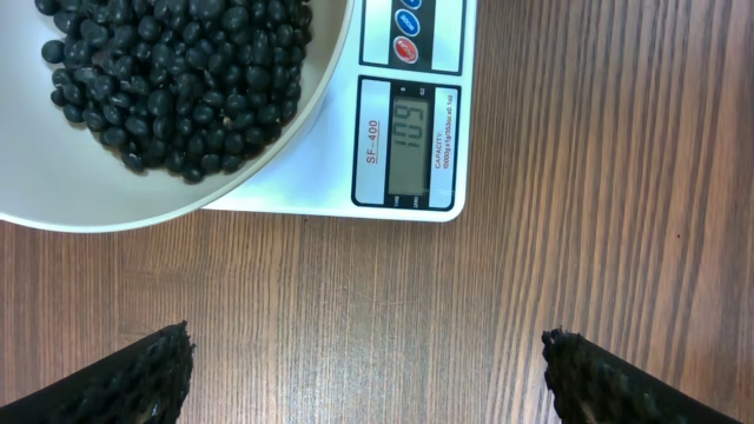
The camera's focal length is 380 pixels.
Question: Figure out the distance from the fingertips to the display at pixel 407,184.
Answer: 11.9 centimeters in a straight line.

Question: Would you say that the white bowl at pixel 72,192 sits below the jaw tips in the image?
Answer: Nope.

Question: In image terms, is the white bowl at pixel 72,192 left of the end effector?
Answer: yep

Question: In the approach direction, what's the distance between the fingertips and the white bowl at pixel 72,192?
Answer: The white bowl at pixel 72,192 is 6.3 centimeters ahead.

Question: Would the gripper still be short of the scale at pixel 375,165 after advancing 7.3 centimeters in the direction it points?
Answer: yep

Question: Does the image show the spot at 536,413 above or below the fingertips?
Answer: The spot at 536,413 appears below the fingertips in the image.

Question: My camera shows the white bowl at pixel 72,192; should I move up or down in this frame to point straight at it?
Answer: Move up in the image.

